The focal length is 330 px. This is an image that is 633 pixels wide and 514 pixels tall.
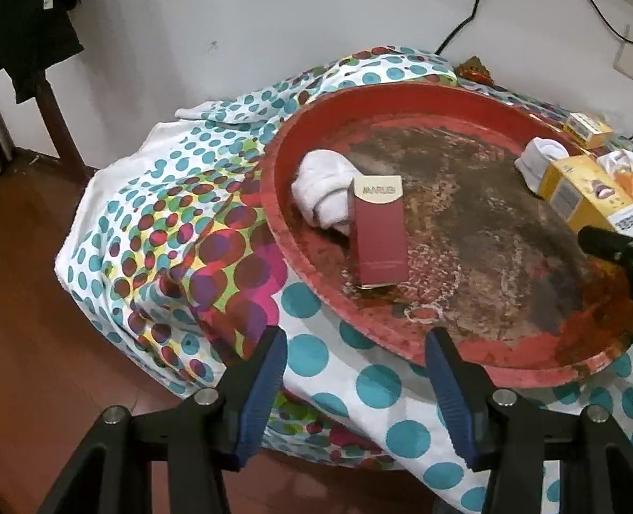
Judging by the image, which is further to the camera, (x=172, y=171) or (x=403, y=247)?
(x=172, y=171)

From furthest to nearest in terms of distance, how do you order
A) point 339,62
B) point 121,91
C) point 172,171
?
point 121,91 > point 172,171 > point 339,62

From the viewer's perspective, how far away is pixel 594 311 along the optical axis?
0.178 m

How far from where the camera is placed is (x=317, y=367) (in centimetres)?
17.2

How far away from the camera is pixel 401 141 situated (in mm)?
298

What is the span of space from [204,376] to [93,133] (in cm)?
111.0

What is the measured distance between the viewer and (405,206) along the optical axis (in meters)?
0.244

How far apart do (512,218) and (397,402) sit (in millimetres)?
181

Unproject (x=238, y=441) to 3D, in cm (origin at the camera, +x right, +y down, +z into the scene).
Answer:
(-2.0, 4.4, 6.8)

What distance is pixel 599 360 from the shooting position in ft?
0.394

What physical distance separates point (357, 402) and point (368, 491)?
671 millimetres

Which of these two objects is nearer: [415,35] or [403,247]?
[403,247]

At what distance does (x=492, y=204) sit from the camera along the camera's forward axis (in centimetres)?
24.7

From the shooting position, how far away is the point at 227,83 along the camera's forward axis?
0.626 meters

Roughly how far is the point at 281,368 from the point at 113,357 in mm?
956

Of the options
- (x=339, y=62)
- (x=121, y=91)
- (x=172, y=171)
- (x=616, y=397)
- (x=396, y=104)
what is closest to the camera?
(x=616, y=397)

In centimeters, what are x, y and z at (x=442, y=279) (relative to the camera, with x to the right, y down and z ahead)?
(8.1, 1.5, 20.3)

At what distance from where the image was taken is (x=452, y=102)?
31.8cm

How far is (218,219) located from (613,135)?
55.7 cm

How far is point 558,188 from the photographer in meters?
0.175

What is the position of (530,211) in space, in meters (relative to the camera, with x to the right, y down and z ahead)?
(0.186, -0.039, 0.242)

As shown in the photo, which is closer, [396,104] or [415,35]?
[396,104]

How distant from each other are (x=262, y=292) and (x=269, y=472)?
68.2 centimetres
